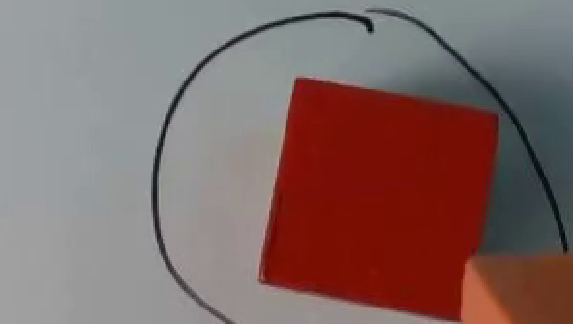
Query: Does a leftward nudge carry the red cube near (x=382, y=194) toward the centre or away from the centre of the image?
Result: toward the centre
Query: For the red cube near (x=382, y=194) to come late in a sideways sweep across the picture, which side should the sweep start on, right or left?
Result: left
